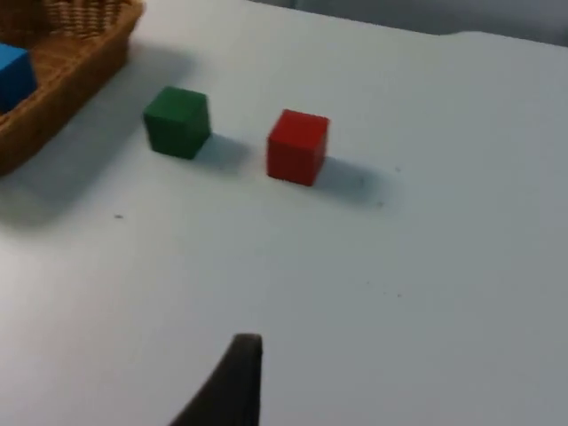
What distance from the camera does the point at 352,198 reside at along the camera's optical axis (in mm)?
538

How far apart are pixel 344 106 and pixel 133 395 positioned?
0.396 meters

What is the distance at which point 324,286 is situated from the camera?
469mm

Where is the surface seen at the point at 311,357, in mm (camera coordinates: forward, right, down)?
(425, 22, 101)

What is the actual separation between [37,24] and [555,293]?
69.9 cm

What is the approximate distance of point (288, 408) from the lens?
398mm

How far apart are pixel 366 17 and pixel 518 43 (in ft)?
0.745

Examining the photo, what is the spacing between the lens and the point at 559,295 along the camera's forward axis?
0.460m

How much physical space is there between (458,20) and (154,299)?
0.597 metres

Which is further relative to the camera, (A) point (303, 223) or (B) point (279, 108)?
(B) point (279, 108)

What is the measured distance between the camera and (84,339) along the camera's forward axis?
0.438 m

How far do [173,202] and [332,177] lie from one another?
163mm

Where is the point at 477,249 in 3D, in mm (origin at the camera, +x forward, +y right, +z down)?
(492, 176, 19)

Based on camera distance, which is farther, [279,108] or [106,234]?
[279,108]

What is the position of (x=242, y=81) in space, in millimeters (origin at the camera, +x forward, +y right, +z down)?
(670, -50, -182)

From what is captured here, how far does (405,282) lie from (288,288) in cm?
10.1

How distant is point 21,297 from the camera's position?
18.31 inches

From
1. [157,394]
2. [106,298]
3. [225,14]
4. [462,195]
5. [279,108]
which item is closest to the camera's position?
[157,394]

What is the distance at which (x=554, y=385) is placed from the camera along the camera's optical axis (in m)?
0.408

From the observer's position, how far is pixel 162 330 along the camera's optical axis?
442 millimetres

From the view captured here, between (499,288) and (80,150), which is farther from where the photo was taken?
(80,150)

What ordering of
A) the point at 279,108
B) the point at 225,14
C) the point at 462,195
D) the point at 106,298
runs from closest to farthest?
the point at 106,298 → the point at 462,195 → the point at 279,108 → the point at 225,14

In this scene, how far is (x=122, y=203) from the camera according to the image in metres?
0.536
